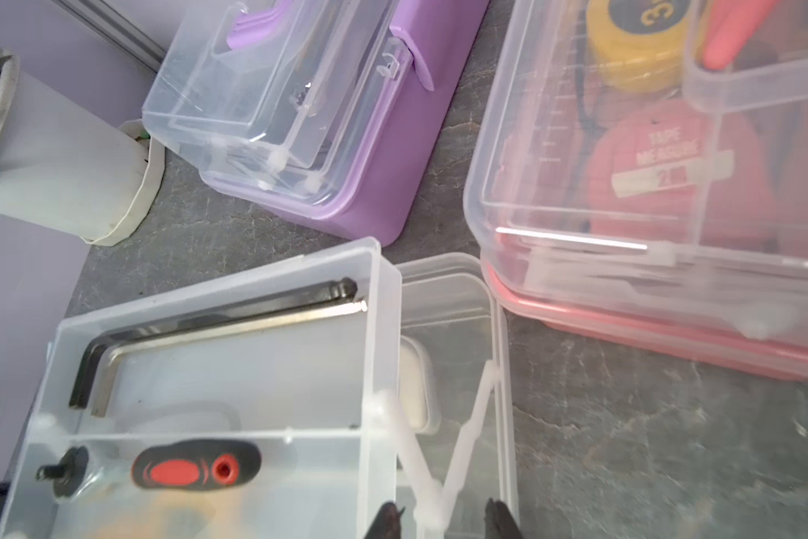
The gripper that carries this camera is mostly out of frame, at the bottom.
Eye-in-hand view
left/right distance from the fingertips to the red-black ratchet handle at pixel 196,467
left 94 mm
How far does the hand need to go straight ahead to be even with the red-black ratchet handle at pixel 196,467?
approximately 42 mm
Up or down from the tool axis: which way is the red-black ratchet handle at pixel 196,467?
down
